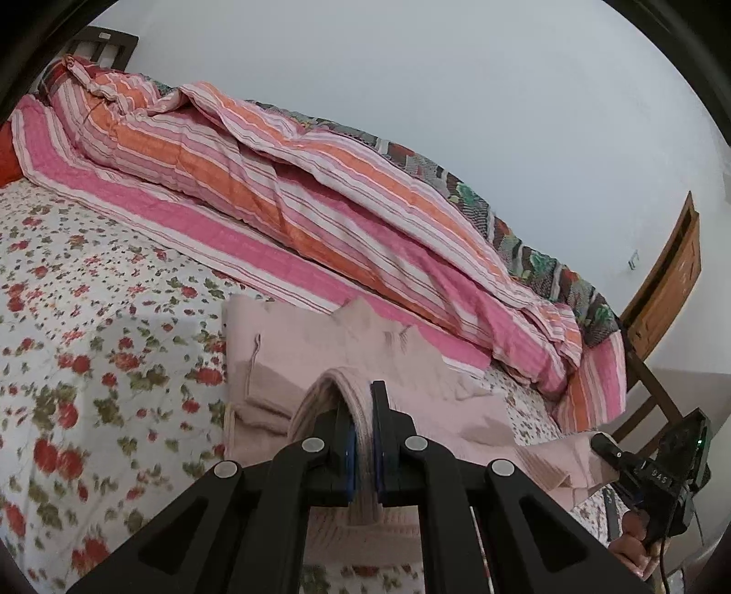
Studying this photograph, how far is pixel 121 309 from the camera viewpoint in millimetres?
187

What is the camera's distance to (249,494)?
6.2cm

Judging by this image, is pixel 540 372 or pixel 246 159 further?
pixel 540 372

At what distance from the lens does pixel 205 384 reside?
0.20 m

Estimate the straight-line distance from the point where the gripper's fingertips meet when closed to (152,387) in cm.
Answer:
16.0

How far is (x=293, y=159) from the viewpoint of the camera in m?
0.34

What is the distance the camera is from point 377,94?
512 mm

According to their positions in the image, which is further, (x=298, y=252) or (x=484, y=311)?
(x=484, y=311)

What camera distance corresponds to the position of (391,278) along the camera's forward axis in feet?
1.46

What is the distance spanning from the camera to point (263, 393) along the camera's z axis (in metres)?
0.20

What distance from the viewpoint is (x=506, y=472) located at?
63mm

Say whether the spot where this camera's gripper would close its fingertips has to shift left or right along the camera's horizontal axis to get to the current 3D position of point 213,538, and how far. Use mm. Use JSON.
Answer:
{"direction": "left", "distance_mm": 32}

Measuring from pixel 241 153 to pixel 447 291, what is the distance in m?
0.40

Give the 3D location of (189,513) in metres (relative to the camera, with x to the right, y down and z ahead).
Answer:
(-0.044, 0.050, 0.048)

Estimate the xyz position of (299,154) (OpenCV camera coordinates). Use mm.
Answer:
(-86, -231, 342)

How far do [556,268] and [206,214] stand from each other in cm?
82.5

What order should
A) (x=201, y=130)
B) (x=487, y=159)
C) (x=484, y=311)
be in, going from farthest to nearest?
1. (x=487, y=159)
2. (x=484, y=311)
3. (x=201, y=130)

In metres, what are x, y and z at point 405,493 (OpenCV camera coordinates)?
(0.013, 0.049, 0.067)

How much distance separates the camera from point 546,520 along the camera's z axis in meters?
0.05

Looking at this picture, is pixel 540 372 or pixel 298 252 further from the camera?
pixel 540 372

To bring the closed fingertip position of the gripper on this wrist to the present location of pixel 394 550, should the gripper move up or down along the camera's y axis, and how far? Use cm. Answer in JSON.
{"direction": "down", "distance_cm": 7.9}

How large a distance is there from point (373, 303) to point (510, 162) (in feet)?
1.78

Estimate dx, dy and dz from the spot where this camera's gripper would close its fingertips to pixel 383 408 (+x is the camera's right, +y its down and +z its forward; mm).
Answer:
(9, -1, -30)

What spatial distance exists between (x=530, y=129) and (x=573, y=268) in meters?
0.45

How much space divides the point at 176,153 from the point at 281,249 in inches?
9.49

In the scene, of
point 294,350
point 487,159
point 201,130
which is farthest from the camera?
point 487,159

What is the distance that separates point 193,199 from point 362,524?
484mm
